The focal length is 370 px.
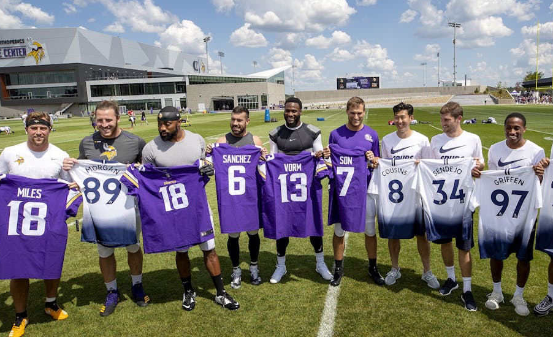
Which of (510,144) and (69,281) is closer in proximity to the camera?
(510,144)

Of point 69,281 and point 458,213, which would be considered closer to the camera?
point 458,213

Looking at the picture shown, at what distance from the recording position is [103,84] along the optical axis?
81449 mm

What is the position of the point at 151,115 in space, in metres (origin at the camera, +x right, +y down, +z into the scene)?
(-21.95, -9.76, 68.39)

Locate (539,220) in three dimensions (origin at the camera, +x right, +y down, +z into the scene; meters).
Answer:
(3.05, 0.61, 3.99)

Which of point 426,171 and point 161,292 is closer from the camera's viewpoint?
point 426,171

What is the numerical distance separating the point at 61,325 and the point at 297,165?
351 cm

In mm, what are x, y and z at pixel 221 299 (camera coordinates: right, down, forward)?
(-679, 1687, 5067)

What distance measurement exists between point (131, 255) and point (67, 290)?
1.44 meters

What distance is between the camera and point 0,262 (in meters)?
4.72

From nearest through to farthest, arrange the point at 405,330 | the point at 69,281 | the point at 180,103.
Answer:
1. the point at 405,330
2. the point at 69,281
3. the point at 180,103

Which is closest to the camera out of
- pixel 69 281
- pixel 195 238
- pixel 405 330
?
pixel 405 330

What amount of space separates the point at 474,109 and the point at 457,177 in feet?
183

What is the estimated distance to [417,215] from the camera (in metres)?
4.87

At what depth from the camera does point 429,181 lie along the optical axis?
4.69m

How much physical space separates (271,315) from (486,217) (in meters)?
2.93

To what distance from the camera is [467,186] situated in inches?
176

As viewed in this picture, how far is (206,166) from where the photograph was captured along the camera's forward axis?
4.88 m

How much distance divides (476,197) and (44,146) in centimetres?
552

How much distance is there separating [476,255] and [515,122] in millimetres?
2979

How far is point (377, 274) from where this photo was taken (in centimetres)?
536

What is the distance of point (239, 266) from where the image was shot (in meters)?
5.78

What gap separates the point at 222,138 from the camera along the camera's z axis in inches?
213
